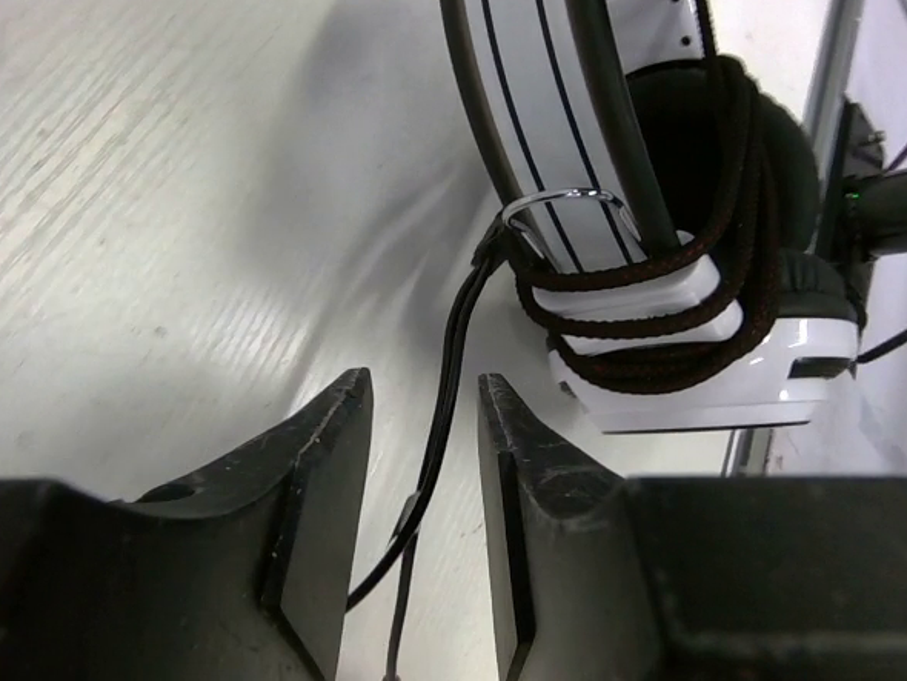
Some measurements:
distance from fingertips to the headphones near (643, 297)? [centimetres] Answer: 5.8 centimetres
